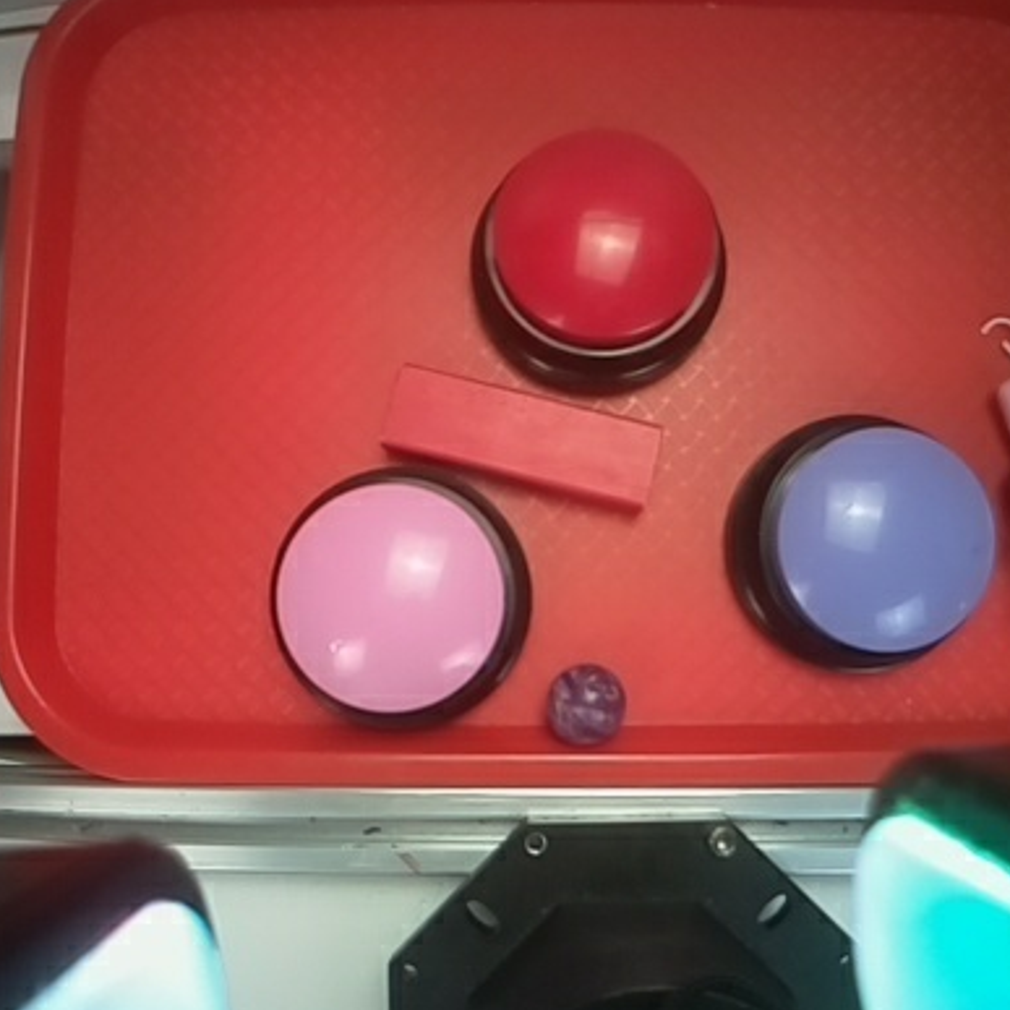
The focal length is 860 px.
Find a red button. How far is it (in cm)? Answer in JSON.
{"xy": [604, 254], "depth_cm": 26.5}
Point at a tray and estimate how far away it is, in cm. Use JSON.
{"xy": [267, 137], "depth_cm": 30.5}
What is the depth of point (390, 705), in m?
0.263
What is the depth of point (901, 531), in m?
0.266
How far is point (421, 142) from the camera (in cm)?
30.7
